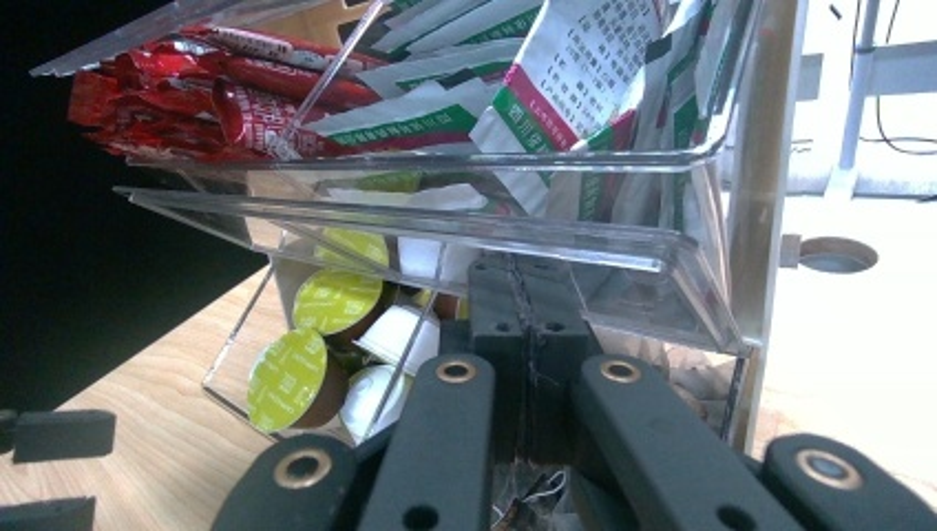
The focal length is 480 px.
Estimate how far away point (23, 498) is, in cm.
34.8
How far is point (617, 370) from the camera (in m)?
0.073
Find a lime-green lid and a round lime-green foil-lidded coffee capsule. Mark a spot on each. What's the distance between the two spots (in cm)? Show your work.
Lime-green lid: at (288, 375), depth ≈ 23.5 cm
Round lime-green foil-lidded coffee capsule: at (339, 293), depth ≈ 26.6 cm
Difference in the image plane ≈ 4.2 cm
Depth difference = 26.6 − 23.5 = 3.1 cm
Distance = √(difference in the image plane² + depth difference²) = √(4.2² + 3.1²) = 5.2 cm
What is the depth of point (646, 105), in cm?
10.7
